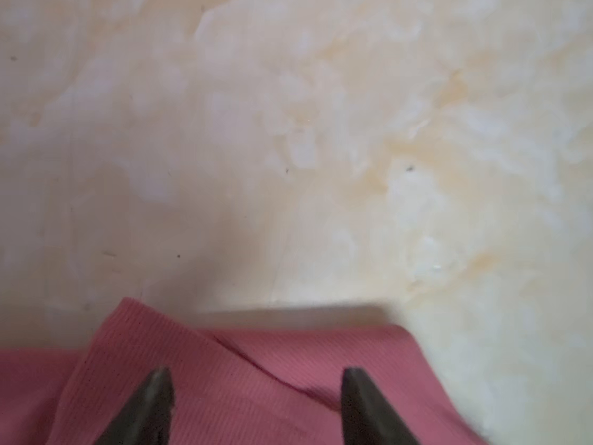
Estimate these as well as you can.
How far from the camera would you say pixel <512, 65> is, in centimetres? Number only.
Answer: 17.1
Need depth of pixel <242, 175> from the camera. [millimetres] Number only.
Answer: 147
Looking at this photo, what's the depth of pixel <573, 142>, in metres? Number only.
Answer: 0.177
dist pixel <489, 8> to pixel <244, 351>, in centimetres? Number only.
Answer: 17.8
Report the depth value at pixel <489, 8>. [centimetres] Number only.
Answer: 16.8
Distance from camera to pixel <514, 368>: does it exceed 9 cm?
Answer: yes
